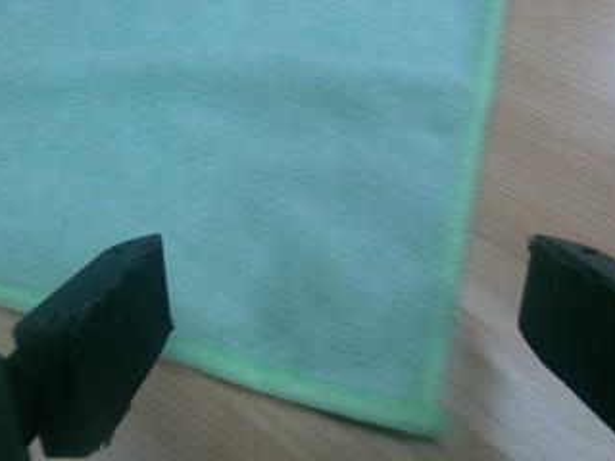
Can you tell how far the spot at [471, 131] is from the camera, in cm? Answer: About 15.1 centimeters.
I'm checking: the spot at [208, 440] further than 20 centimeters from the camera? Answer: No.
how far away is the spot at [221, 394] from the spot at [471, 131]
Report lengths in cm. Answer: About 12.2 centimeters.
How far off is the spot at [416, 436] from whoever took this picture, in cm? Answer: About 11.0 centimeters.
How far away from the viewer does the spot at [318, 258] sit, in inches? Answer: About 5.2 inches.
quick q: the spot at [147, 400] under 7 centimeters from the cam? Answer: No.
